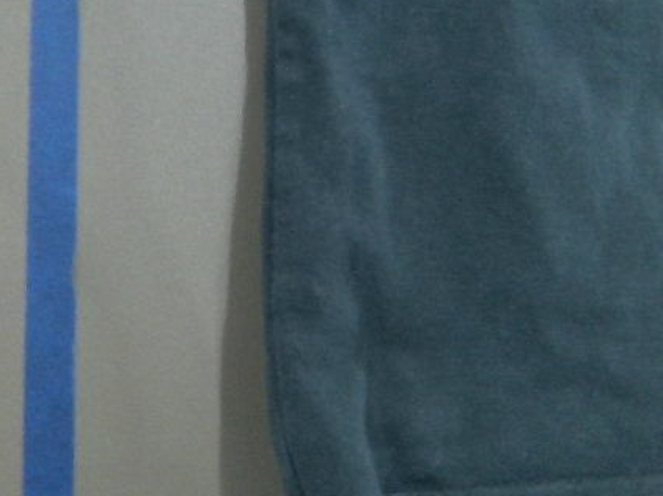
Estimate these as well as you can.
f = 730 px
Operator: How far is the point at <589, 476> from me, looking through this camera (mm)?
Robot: 176 millimeters
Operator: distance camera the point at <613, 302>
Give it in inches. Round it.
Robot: 7 inches
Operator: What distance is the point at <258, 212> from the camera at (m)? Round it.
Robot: 0.17 meters
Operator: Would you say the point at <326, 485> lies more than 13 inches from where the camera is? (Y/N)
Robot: N
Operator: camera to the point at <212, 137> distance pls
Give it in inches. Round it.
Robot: 7 inches
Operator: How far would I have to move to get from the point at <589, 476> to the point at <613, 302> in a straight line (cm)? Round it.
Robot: 4 centimeters
